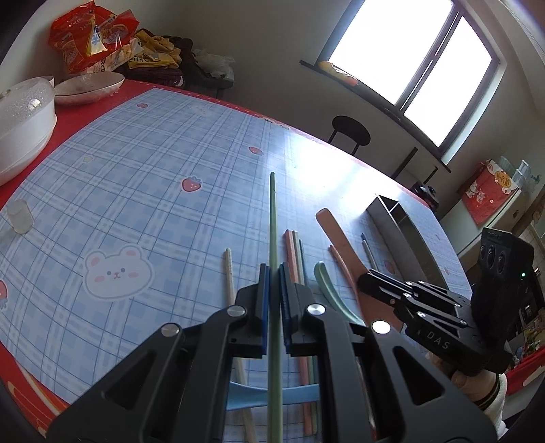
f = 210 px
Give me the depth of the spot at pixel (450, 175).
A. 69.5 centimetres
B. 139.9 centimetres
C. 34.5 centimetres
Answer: B.
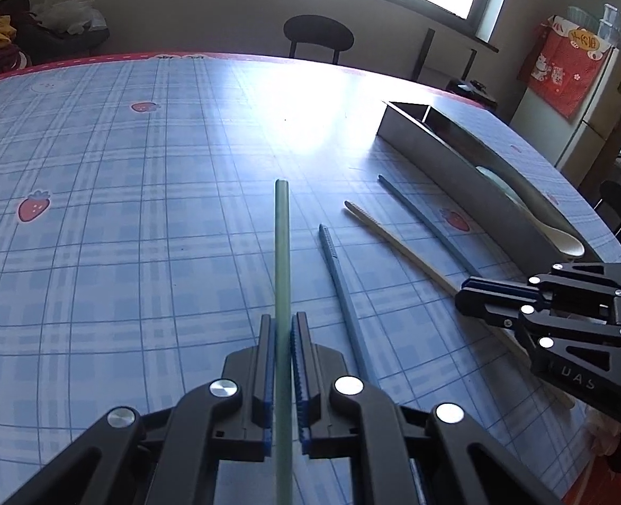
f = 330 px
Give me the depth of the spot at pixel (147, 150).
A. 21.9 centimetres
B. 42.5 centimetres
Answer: A.
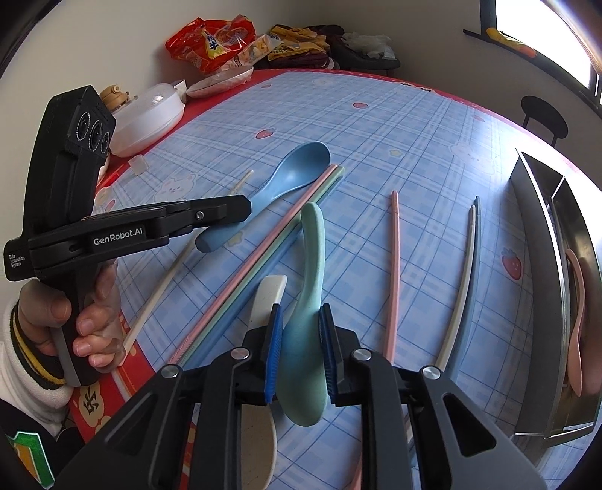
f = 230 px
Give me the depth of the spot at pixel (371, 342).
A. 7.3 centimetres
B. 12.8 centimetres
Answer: B.
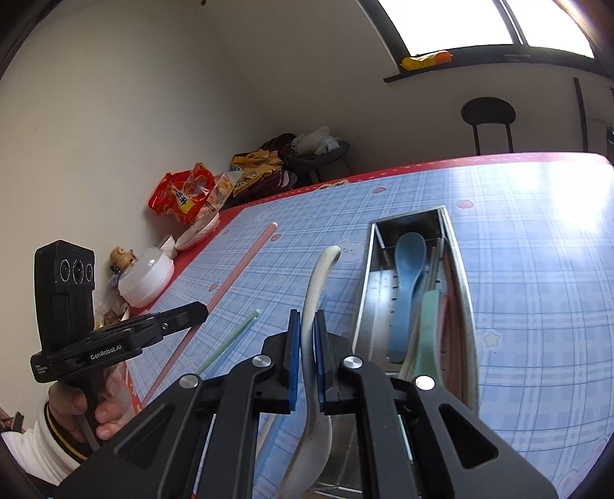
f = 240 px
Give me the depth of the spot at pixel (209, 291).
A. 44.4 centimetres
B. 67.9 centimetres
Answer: A.
